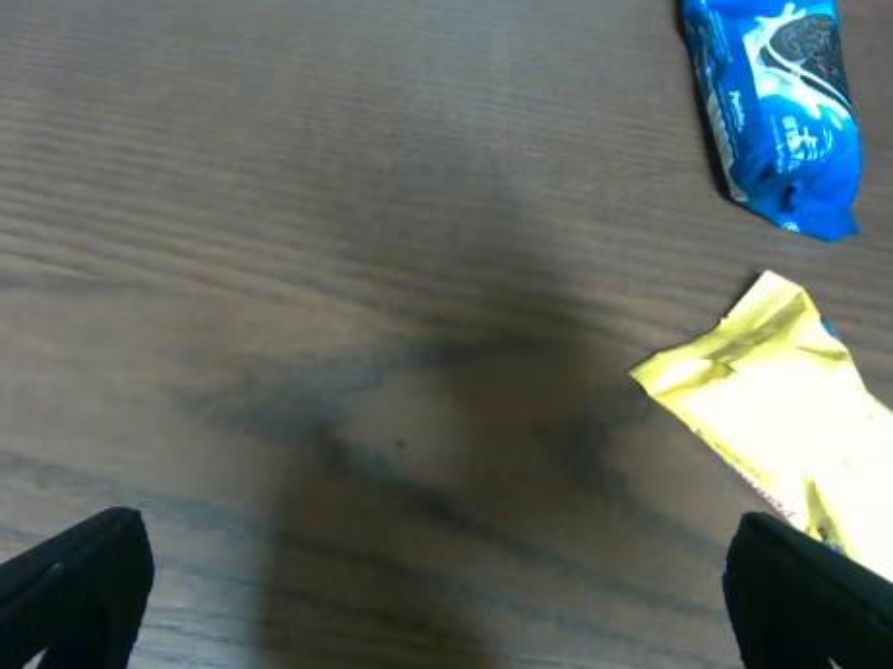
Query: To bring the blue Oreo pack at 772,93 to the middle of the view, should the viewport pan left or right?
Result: right
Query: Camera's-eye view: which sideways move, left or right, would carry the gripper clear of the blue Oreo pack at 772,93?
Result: left
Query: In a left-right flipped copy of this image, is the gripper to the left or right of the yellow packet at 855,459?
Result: right
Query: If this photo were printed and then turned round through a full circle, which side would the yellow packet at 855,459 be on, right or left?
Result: right
